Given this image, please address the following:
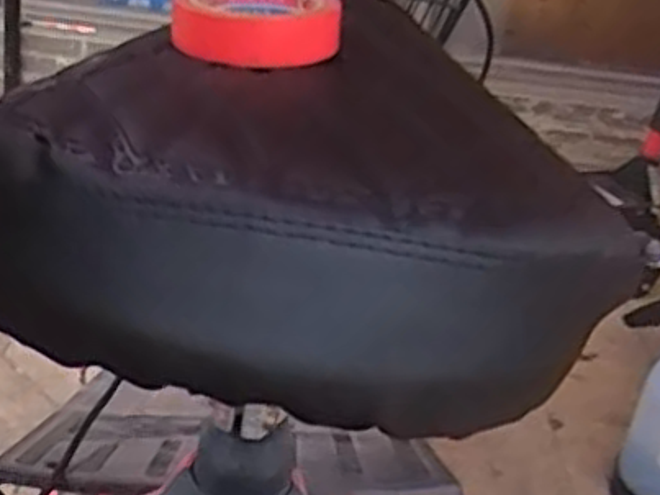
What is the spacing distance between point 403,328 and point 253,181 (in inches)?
2.04

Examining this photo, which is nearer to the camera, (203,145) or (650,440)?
(203,145)

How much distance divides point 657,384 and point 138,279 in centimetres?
116.3

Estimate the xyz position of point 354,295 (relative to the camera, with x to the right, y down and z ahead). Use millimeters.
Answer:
(6, 12, 246)

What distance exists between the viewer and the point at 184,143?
25.9 cm

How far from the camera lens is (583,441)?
143.5 centimetres

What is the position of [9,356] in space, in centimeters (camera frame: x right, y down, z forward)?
(-43.8, 15.0, 132.6)

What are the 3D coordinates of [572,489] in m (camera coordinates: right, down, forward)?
(0.305, 0.307, 1.332)

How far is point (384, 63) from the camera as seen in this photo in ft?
1.153

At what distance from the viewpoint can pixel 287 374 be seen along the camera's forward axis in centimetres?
24.8

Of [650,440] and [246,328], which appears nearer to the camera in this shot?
[246,328]

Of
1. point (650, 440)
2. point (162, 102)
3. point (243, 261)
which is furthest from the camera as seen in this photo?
point (650, 440)

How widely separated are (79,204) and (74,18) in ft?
6.266

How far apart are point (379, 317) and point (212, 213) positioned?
0.048 metres

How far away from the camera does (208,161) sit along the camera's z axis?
0.253 metres

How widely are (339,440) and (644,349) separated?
117.6 centimetres

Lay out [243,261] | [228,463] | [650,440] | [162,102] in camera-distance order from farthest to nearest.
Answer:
[650,440]
[228,463]
[162,102]
[243,261]

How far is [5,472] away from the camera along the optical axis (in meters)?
0.497

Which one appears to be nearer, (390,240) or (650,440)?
(390,240)

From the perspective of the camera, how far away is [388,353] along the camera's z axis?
0.247 meters

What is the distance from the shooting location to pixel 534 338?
0.852 ft

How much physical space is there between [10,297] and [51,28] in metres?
1.888

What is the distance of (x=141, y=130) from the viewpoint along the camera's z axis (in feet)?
0.864
